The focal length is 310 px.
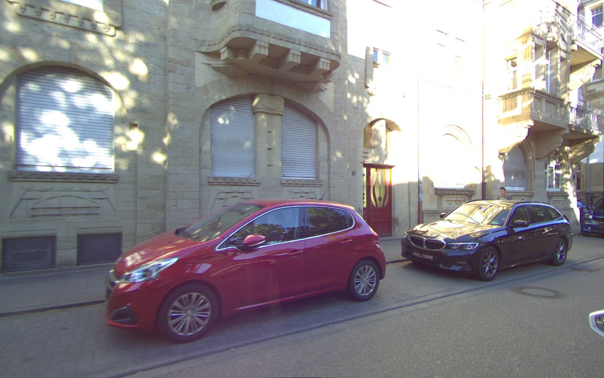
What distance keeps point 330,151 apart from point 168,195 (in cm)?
422

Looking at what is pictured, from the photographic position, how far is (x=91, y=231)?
6.06 metres

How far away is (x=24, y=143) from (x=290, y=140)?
539 cm

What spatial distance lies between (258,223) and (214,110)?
327 cm

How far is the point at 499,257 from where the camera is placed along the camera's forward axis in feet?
20.0

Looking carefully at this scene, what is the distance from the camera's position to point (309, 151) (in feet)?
27.7

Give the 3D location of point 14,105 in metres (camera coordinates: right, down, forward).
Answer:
(-5.23, -1.48, 5.59)

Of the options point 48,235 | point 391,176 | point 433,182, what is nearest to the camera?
point 48,235

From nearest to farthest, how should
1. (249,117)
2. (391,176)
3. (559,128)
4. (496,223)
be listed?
(496,223), (249,117), (391,176), (559,128)

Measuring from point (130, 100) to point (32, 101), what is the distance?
1.62 meters

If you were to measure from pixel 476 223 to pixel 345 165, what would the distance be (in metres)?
3.79

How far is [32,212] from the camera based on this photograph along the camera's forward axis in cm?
559

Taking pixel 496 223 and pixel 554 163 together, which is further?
pixel 554 163

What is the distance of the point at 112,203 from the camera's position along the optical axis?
20.3ft

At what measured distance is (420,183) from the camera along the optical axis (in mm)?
10732

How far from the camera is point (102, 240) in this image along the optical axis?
6.19 metres

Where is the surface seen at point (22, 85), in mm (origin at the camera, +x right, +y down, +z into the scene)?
(-5155, -1861, 5658)

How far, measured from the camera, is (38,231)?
5.62 meters

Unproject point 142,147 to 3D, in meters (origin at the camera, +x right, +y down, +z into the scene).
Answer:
(-3.35, -0.87, 6.40)

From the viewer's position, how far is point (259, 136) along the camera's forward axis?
7.46m

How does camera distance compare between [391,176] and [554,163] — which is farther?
[554,163]

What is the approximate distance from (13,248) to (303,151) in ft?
20.5

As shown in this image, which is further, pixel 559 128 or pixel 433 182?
pixel 559 128
